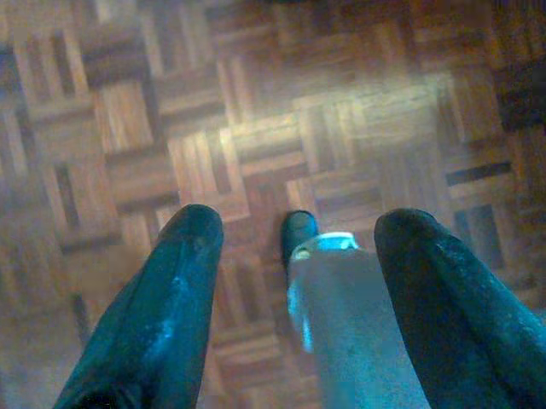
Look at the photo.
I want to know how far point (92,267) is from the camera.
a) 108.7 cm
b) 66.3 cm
b
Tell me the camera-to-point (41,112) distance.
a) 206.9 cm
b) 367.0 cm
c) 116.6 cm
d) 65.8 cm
d
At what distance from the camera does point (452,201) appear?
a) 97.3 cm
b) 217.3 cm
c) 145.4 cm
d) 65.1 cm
d
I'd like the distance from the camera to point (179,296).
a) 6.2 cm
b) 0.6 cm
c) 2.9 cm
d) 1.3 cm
a
